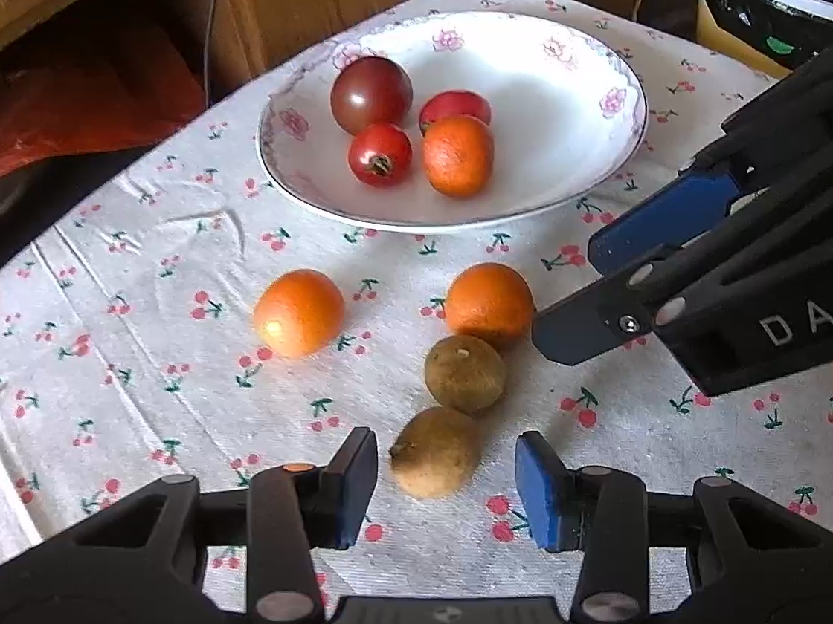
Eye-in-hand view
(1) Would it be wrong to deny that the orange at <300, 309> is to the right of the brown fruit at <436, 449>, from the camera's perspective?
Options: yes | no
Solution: no
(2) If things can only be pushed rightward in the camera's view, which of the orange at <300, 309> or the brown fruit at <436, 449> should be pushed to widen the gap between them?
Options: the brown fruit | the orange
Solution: the brown fruit
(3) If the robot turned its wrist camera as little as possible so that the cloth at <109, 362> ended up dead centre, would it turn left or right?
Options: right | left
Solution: left
